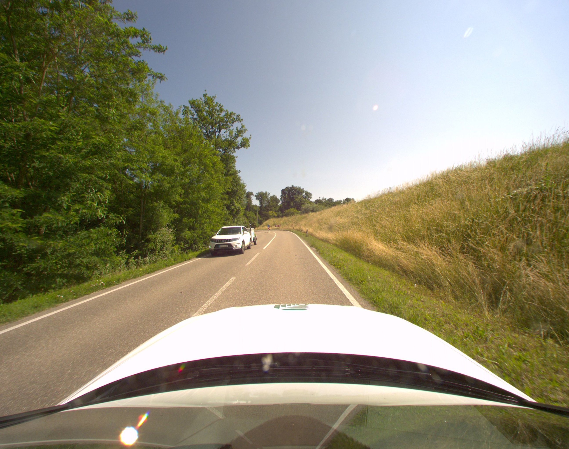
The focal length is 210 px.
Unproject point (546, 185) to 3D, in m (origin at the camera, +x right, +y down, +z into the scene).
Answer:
(7.06, -1.03, 5.83)

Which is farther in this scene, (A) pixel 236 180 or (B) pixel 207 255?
(A) pixel 236 180

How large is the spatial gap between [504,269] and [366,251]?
5.37 m

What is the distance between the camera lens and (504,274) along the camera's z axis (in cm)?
423

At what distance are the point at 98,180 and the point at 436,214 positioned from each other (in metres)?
12.5

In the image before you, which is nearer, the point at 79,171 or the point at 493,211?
the point at 493,211

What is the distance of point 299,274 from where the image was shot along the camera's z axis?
636 cm

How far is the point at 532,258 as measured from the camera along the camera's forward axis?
12.2 feet

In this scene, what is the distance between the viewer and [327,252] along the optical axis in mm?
9994

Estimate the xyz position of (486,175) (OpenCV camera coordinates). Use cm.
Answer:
(908, -214, 975)

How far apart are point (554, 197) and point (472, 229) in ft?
5.75

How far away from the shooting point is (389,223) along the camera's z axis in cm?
1072

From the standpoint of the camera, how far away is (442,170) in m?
15.2

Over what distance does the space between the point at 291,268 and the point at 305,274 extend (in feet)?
3.42

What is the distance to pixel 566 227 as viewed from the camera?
4428mm

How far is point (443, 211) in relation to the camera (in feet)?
27.7

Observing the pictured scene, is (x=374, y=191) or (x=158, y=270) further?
(x=374, y=191)

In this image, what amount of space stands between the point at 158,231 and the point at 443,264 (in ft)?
46.2

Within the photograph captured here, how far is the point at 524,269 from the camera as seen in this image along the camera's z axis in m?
3.85

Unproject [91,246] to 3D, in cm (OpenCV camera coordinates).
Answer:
(-628, 72, 678)

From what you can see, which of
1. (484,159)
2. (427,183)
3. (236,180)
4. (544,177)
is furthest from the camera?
(236,180)

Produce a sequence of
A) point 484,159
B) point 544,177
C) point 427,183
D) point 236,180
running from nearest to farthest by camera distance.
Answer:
point 544,177, point 484,159, point 427,183, point 236,180

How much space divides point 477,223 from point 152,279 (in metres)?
9.76
